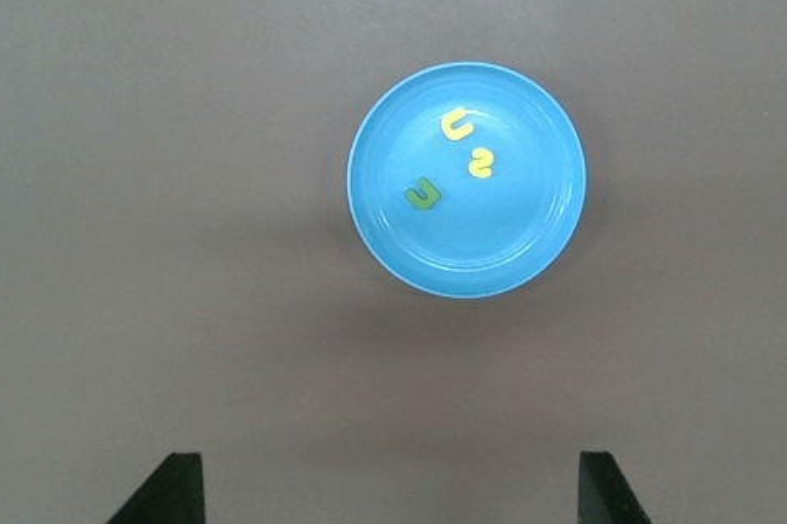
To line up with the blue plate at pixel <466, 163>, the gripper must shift right.
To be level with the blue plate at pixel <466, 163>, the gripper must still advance 385 mm.
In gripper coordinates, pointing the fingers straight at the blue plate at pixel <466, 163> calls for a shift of 38 mm to the right and 80 mm up.
